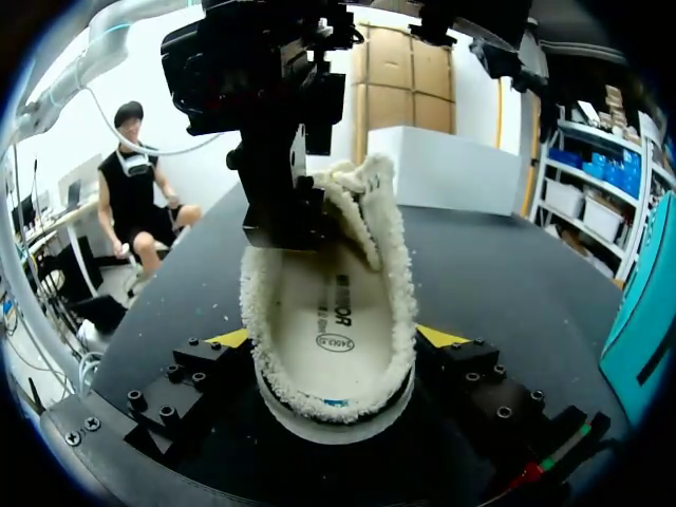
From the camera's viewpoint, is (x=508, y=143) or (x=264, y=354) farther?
(x=508, y=143)

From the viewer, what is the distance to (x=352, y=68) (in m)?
1.170

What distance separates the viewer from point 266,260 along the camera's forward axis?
103mm

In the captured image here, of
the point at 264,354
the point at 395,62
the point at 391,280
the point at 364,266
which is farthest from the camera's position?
the point at 395,62

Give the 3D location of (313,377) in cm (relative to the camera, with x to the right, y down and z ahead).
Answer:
(-1.0, 4.7, 7.4)

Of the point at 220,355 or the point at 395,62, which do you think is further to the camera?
the point at 395,62

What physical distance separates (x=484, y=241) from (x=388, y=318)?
0.246m

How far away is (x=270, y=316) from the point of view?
0.092m

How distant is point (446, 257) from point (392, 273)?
158 mm

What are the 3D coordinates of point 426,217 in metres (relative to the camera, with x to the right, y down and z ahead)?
(0.141, -0.054, 0.339)

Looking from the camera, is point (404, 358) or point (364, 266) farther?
point (364, 266)

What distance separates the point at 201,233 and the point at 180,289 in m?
0.131

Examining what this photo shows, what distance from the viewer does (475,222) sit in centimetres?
33.4

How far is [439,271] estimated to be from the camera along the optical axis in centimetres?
19.9

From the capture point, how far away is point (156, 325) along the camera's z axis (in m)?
0.120

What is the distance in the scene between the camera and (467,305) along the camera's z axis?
0.155 metres

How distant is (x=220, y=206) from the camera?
0.381 meters

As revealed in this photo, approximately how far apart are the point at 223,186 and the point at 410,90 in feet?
5.062

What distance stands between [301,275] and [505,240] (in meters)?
0.314

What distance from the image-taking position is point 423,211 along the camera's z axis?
363 millimetres

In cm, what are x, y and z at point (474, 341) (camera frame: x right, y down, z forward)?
(5.6, 3.8, 7.5)

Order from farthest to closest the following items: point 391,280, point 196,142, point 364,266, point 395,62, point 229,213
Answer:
point 196,142, point 395,62, point 229,213, point 364,266, point 391,280

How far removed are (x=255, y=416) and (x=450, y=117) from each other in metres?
1.899
